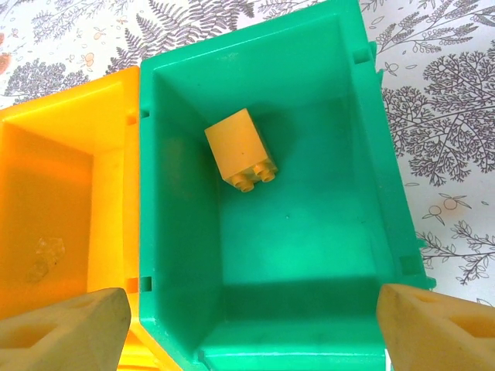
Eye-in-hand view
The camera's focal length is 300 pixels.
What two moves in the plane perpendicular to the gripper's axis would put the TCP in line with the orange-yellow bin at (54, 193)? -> Left 0.150 metres / down 0.031 metres
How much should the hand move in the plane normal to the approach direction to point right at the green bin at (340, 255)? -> Right 0.056 metres / down 0.047 metres
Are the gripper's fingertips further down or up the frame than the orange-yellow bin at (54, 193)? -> Down
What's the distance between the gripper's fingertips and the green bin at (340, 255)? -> 0.109 metres
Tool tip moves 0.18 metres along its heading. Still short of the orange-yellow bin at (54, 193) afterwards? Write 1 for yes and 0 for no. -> 0
